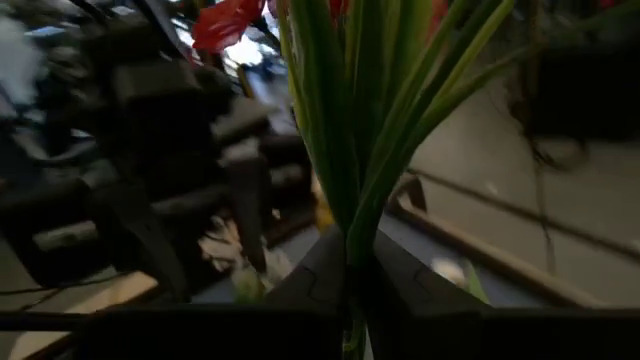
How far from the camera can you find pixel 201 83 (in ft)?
0.678

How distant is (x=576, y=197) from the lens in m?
1.700

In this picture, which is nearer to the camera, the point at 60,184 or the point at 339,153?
the point at 339,153

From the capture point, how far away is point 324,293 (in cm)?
6.2

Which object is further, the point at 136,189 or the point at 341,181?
the point at 136,189

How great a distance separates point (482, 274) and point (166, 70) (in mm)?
459

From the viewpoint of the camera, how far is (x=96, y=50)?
0.217 m

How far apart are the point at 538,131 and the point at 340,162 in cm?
257.0

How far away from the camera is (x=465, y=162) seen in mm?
2290

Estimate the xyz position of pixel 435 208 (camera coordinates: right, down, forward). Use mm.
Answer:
(680, 159, 1953)

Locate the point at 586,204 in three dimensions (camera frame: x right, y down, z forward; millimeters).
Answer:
(1349, 115, 1642)

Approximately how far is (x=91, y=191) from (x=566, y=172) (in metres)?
2.323

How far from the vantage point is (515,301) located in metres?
0.410

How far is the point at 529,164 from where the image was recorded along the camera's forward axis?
2.067 meters

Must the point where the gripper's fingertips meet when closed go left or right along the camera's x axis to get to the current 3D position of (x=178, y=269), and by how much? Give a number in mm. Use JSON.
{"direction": "left", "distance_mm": 80}

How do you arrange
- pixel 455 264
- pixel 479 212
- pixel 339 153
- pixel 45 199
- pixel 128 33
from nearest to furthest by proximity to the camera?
pixel 339 153 < pixel 45 199 < pixel 128 33 < pixel 455 264 < pixel 479 212

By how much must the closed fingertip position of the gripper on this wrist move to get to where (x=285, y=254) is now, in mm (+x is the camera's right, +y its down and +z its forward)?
(-81, 119, 506)

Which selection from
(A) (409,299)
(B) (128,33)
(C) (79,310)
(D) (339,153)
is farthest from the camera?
(C) (79,310)

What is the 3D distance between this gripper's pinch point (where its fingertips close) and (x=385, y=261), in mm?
31

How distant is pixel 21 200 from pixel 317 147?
0.615 ft

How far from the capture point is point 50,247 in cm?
18.5

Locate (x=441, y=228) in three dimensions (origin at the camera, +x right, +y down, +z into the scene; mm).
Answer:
(198, 77, 540)

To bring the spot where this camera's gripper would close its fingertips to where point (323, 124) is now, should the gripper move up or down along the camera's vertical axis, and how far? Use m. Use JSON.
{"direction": "up", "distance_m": 0.033}

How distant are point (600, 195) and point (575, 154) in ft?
1.449

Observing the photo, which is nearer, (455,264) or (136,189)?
(136,189)

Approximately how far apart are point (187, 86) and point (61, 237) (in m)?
0.115

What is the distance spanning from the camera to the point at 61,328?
49.4 centimetres
